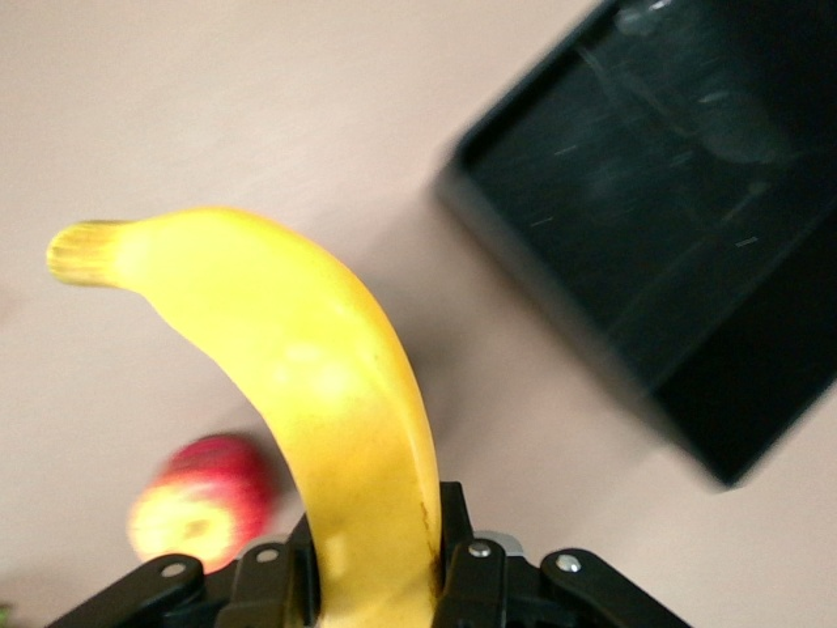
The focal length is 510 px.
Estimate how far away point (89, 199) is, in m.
0.287
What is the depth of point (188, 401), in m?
0.314
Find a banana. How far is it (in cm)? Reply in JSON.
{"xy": [292, 326], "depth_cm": 10.6}
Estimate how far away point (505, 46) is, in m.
0.318
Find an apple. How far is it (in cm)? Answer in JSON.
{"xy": [207, 504], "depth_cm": 26.8}
